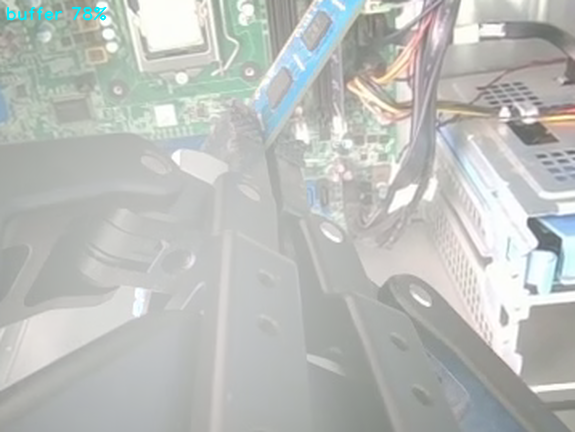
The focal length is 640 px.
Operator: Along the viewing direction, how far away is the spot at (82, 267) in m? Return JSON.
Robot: {"estimate_m": 0.113}
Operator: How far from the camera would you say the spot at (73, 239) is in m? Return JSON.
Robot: {"estimate_m": 0.111}
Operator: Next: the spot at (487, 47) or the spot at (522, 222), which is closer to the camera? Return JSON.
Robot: {"estimate": "spot at (522, 222)"}
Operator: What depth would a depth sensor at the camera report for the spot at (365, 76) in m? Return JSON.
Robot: {"estimate_m": 0.302}
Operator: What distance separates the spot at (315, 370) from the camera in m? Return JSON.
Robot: {"estimate_m": 0.094}
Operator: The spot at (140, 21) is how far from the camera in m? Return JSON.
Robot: {"estimate_m": 0.324}
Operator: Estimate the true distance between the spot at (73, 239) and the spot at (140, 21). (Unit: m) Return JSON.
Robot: {"estimate_m": 0.242}
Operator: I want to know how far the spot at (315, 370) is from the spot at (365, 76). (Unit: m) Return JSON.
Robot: {"estimate_m": 0.228}
